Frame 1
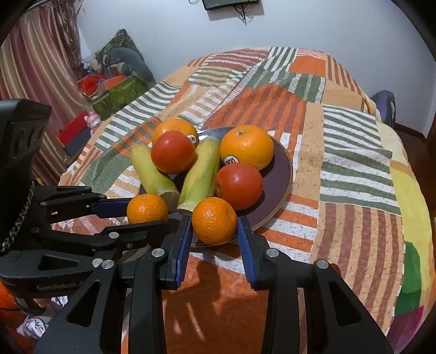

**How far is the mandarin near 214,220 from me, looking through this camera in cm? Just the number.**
11.0

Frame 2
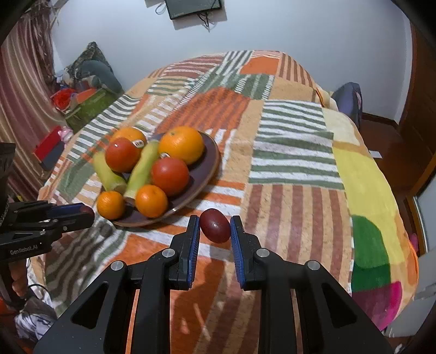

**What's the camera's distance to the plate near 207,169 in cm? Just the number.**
20.6

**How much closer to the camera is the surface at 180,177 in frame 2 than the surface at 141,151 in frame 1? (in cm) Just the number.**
2.8

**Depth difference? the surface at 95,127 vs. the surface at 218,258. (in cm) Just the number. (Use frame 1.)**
65.7

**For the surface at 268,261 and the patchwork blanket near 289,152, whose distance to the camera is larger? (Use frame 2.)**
patchwork blanket near 289,152

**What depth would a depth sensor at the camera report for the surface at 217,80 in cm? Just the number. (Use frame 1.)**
44.3

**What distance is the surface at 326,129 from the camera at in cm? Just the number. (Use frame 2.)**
25.0

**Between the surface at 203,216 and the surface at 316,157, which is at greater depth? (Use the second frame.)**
surface at 316,157

